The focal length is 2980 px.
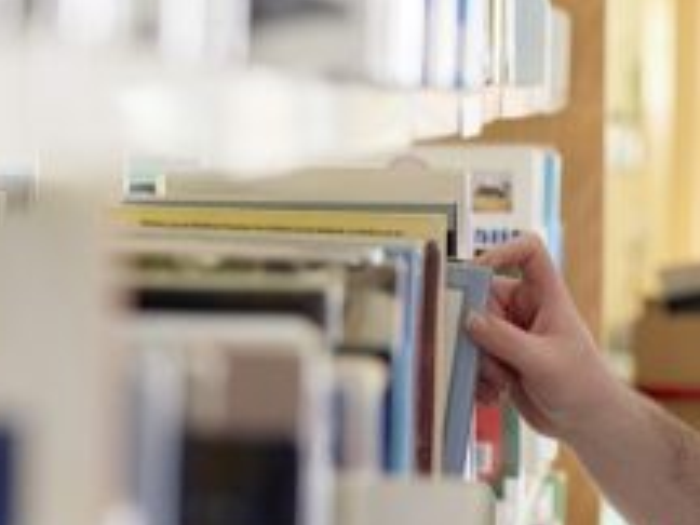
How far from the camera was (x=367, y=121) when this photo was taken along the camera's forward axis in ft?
3.91

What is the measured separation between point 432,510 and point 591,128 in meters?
2.58

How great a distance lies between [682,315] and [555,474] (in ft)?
8.59

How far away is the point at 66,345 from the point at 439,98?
0.89m

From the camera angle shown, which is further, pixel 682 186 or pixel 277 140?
pixel 682 186

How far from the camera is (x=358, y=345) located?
4.40ft

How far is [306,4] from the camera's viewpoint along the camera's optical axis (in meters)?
1.13

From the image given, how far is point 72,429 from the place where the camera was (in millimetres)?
679

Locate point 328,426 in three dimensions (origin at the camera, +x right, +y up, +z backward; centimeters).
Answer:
(-1, -6, -104)

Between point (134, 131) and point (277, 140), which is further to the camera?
point (277, 140)

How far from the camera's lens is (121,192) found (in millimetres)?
2016

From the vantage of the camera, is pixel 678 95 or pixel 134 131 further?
pixel 678 95

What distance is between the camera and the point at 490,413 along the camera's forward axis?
2448mm

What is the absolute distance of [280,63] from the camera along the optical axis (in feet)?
3.61

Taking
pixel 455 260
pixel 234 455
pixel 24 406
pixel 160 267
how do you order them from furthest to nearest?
pixel 455 260 > pixel 160 267 > pixel 234 455 > pixel 24 406

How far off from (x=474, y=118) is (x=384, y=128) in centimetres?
61

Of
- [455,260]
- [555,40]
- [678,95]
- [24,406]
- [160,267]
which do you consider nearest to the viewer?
[24,406]

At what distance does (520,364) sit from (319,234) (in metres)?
0.50

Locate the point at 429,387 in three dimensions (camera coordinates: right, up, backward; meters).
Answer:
(0.04, -0.07, -1.68)

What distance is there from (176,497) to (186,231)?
2.60 ft

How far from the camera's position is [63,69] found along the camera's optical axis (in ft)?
2.31

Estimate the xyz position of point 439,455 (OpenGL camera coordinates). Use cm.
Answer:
(5, -11, -176)

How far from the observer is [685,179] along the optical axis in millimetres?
10259
